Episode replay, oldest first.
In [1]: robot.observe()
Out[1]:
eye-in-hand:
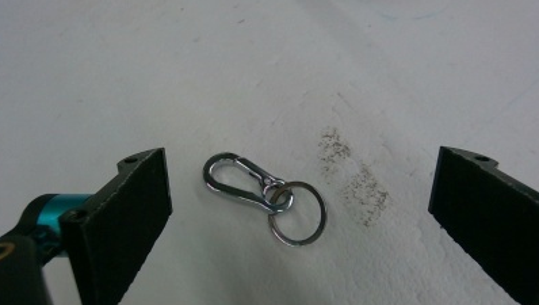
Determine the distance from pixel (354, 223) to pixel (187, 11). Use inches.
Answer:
7
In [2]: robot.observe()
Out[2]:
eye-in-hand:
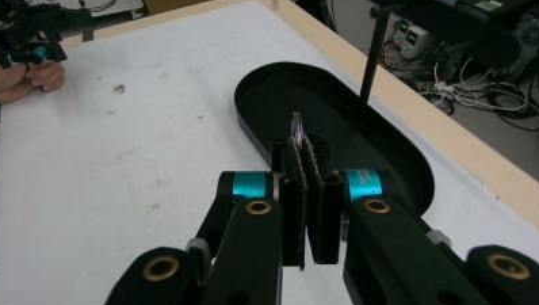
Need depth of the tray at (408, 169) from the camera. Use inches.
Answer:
14
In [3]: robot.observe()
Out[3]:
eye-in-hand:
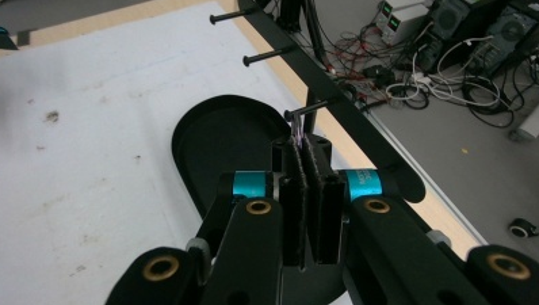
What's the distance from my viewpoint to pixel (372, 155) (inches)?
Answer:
8
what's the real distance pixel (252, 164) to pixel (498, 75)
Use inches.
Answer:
66
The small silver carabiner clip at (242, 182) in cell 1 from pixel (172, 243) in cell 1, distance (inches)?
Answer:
2
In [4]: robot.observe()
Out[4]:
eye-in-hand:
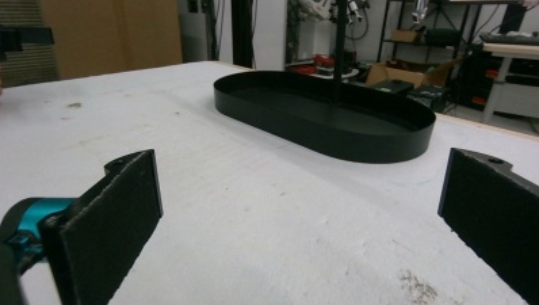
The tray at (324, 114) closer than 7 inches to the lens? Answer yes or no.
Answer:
no
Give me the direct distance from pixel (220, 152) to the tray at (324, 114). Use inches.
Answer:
6
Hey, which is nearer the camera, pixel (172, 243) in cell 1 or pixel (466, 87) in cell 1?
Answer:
pixel (172, 243) in cell 1
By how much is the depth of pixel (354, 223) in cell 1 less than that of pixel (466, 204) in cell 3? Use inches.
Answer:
39
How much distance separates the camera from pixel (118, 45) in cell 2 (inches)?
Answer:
22
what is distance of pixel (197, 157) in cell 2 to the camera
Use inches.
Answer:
15
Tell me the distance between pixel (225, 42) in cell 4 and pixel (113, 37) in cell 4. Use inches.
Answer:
21
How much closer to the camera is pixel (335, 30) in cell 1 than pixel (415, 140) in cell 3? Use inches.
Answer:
43
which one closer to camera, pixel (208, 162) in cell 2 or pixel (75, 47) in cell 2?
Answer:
pixel (208, 162) in cell 2
